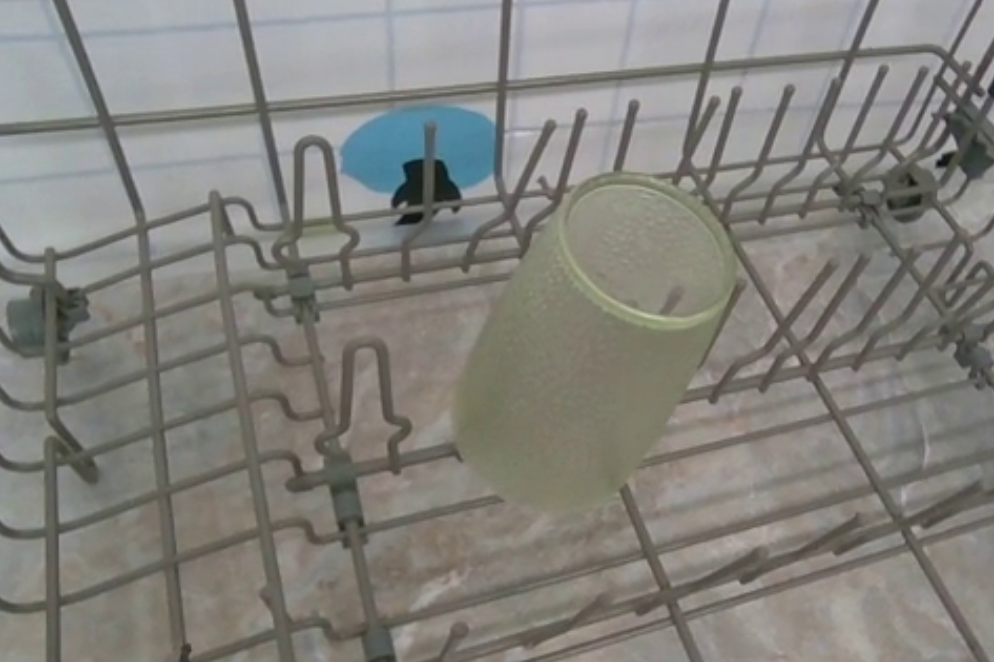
[INFO] true width of the pale green cup @ (593, 343): 6.7 centimeters
[INFO] farthest of the dish rack @ (366, 648) and the pale green cup @ (593, 343): the dish rack
[INFO] length of the pale green cup @ (593, 343): 13.0 centimeters
